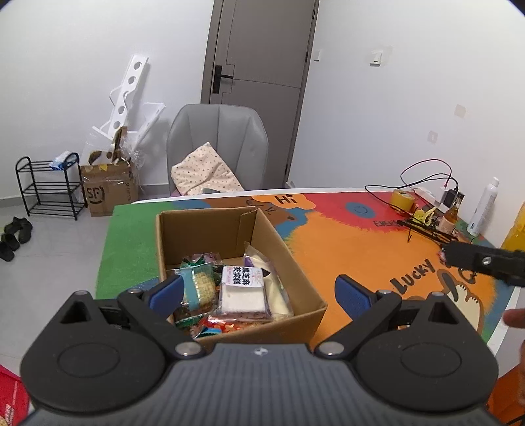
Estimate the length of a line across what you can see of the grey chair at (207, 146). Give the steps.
Physical size ≈ 46.3 cm
Edge pixels: (165, 148), (268, 145)
Apparent size = √((268 - 165)² + (148 - 145)²) = 103 px
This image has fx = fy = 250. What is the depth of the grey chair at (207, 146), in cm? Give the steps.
Depth = focal length × physical size / apparent size = 250 × 46.3 / 103 = 112.4 cm
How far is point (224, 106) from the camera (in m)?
1.12
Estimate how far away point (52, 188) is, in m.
1.55
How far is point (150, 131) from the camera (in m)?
1.71
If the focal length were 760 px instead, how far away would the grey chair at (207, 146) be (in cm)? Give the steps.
Depth = focal length × physical size / apparent size = 760 × 46.3 / 103 = 341.6 cm
